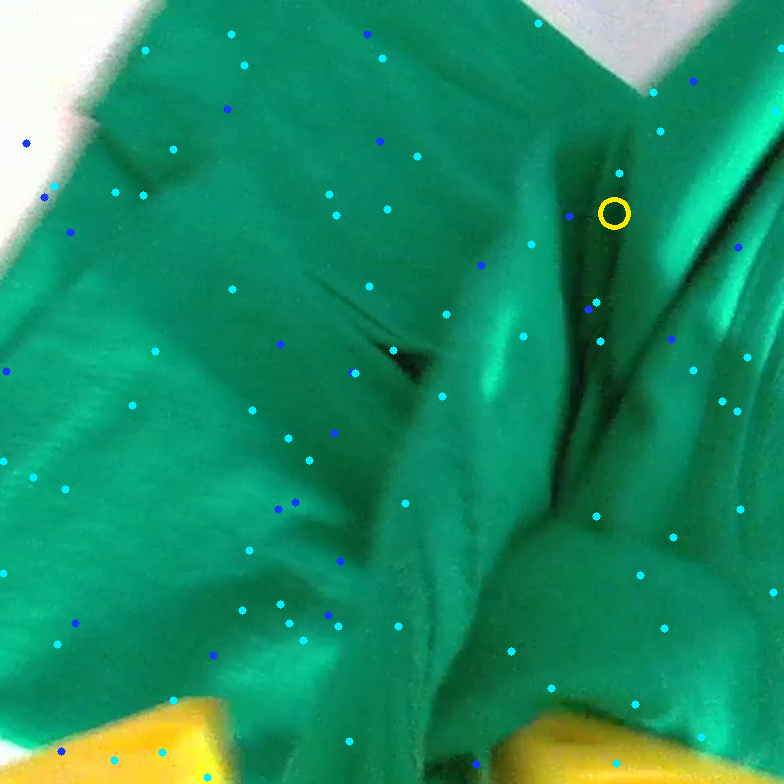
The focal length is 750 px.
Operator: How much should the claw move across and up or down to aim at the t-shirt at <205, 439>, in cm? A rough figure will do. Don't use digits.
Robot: Left by three centimetres, up by zero centimetres.
